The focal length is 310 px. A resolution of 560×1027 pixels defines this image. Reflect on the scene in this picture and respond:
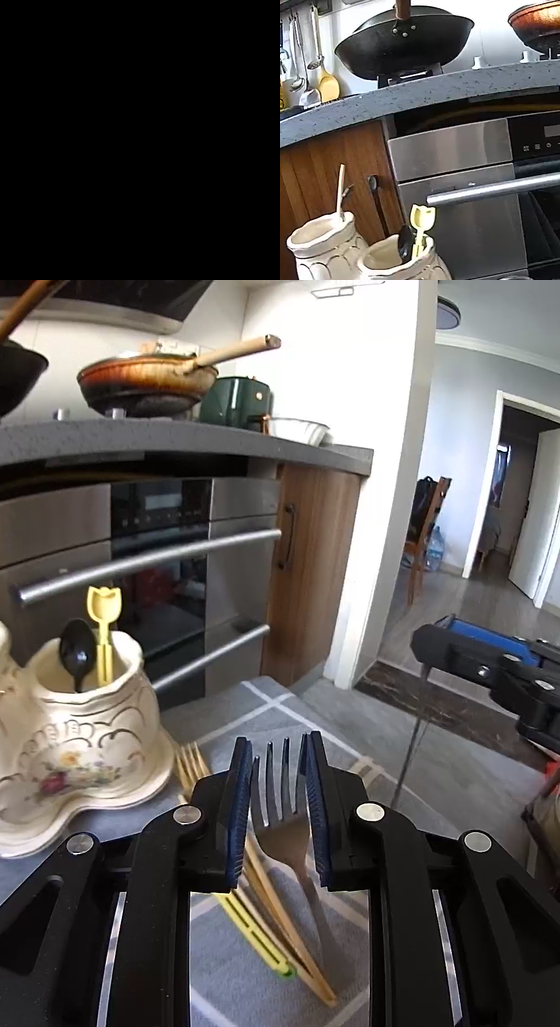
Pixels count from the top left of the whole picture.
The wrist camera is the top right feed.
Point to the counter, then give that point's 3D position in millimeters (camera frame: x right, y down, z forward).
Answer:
(446, 88), at (36, -79, 472)

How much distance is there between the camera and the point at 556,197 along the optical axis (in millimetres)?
498

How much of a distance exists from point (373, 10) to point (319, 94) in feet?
1.125

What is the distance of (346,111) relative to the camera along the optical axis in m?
0.495

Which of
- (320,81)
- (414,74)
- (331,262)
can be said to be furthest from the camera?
(320,81)

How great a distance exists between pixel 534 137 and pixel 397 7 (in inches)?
13.68

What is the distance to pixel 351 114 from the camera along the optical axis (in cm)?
49.4

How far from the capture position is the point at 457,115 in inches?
21.66

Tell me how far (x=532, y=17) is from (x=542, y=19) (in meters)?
0.029

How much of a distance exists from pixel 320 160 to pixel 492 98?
0.344m

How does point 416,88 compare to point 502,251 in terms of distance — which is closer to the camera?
point 416,88

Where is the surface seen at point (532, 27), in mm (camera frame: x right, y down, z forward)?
(250, -286, 694)

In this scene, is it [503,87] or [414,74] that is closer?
[503,87]

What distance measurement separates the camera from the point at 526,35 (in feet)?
2.428

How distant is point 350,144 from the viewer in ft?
1.740

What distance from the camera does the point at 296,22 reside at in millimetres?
1039

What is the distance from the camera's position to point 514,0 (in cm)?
99.2

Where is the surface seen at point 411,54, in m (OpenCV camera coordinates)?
(-0.027, -0.194, 0.697)
